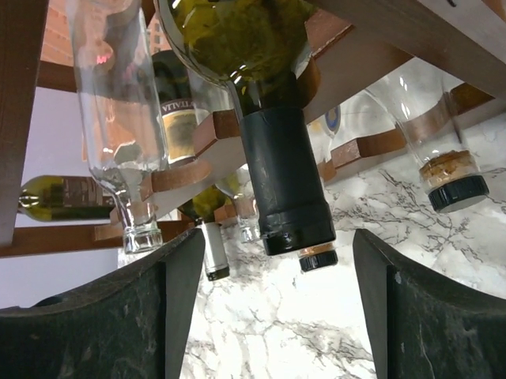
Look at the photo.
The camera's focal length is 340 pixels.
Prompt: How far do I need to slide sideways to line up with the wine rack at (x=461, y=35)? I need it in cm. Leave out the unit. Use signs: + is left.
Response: -5.9

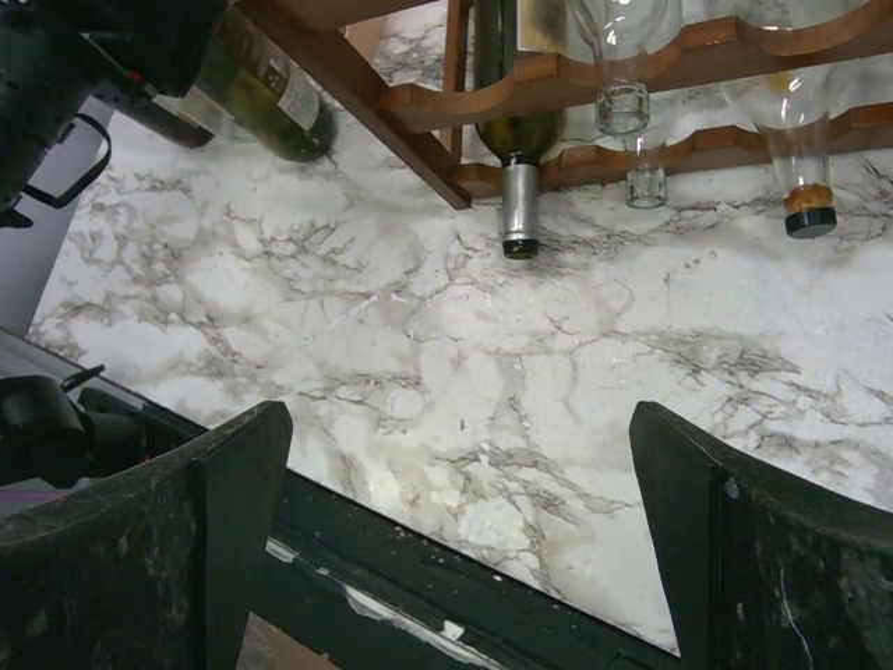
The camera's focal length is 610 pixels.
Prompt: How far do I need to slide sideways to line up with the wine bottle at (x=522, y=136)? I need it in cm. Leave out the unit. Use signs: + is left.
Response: -3.6

